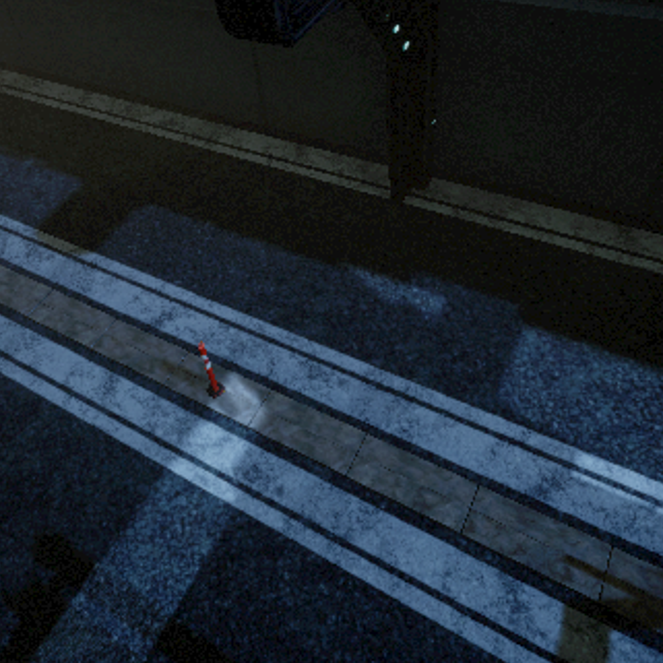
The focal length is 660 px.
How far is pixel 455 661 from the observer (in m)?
6.53

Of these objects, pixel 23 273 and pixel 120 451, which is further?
pixel 23 273

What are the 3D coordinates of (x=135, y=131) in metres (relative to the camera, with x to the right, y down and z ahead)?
(-3.67, -3.74, 11.56)

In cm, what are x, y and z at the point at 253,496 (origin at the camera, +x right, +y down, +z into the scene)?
(-89, 171, 745)

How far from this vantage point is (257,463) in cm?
767

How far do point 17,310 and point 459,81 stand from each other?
702 cm

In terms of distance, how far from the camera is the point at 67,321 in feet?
29.4

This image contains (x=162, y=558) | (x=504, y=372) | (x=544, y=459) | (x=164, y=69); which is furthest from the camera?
(x=164, y=69)

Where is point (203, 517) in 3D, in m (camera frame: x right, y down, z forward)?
(-1.40, 1.91, 7.34)

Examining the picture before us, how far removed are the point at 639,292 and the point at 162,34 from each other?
8.35 meters

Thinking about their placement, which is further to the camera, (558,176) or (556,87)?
(558,176)

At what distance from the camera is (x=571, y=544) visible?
23.1 ft

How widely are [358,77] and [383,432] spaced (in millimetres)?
5192

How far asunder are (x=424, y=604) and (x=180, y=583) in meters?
2.35

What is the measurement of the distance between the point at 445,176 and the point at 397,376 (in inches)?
145

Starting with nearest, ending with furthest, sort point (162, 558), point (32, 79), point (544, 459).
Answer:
point (162, 558) → point (544, 459) → point (32, 79)

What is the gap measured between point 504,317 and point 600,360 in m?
1.13

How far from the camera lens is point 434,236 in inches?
375

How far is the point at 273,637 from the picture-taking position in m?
6.68

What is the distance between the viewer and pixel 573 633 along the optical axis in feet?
21.8

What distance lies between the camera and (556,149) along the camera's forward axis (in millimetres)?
9107

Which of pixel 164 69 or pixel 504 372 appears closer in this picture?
pixel 504 372

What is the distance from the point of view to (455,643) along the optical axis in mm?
6615
